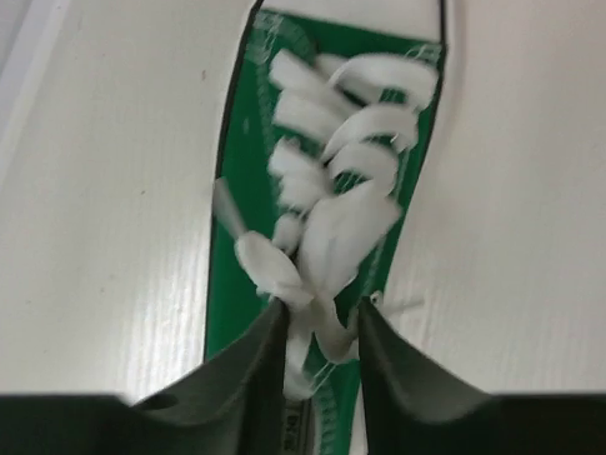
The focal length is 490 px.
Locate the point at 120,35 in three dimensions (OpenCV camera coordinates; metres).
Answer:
(-0.084, -0.089, 0.232)

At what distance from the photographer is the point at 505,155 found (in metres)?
0.212

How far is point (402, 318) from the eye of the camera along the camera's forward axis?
21.8 cm

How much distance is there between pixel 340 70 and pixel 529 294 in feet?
0.419

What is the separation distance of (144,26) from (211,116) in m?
0.053

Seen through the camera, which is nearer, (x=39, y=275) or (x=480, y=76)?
(x=480, y=76)

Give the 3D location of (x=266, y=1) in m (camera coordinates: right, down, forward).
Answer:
(-0.016, -0.102, 0.224)

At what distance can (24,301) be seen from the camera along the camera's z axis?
0.237 metres

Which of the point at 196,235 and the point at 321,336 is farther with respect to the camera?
the point at 196,235

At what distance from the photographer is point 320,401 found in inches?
6.17

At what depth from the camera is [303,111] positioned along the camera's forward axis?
17.2 cm

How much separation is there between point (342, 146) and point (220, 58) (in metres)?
0.095

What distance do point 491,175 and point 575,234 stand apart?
45 millimetres

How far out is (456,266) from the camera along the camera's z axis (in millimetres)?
215

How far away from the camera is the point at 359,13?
0.219 meters

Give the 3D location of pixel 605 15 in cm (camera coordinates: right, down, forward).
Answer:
(13.2, -9.3, 20.7)

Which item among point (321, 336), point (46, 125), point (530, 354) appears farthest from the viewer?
point (46, 125)

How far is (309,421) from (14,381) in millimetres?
164

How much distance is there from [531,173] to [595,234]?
0.128ft

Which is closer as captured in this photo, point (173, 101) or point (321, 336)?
point (321, 336)

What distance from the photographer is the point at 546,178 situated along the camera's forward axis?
0.691 ft

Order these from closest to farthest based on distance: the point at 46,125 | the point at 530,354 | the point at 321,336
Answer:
the point at 321,336
the point at 530,354
the point at 46,125

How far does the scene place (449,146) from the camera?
0.215 metres
